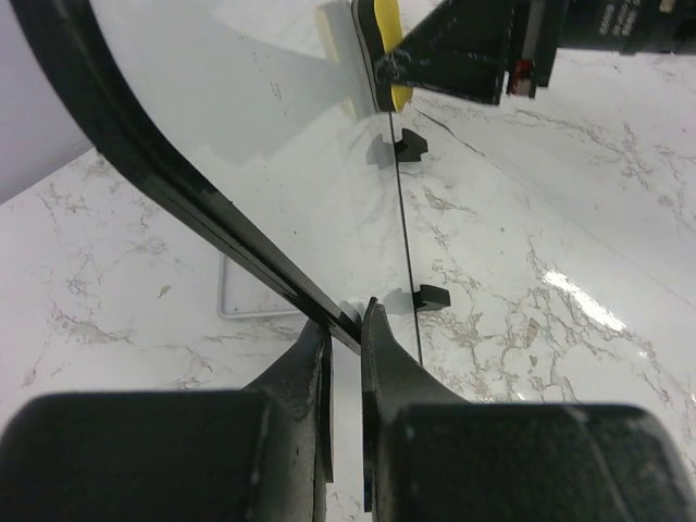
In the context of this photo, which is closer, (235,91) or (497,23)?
(235,91)

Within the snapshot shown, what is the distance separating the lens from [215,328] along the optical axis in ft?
1.082

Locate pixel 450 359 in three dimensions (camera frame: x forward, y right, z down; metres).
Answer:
(0.323, 0.073, 0.073)

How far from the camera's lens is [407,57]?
0.801ft

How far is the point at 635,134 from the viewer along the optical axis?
1.383ft

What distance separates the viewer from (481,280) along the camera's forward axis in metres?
0.351

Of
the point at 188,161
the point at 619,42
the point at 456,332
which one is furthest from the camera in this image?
the point at 456,332

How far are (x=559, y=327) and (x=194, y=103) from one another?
0.331 m

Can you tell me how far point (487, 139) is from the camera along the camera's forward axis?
41.5 centimetres

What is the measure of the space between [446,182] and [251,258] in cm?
32.9

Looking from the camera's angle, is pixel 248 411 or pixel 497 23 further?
pixel 497 23

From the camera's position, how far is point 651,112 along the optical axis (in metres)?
0.434

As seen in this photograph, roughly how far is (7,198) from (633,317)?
0.554m

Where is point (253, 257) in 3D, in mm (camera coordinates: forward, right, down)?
(91, -21, -1)

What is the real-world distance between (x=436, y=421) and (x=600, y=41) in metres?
0.233

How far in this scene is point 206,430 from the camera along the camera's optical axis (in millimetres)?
37

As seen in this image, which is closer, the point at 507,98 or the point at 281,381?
the point at 281,381

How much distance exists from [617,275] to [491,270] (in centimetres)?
10.7

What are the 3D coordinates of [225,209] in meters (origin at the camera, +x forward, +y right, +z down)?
(0.080, -0.024, -0.010)

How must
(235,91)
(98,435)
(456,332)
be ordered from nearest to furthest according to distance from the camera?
(98,435), (235,91), (456,332)

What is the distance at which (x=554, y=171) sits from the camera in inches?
15.75

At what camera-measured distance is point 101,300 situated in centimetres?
33.8

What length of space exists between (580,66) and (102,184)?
50.4 cm
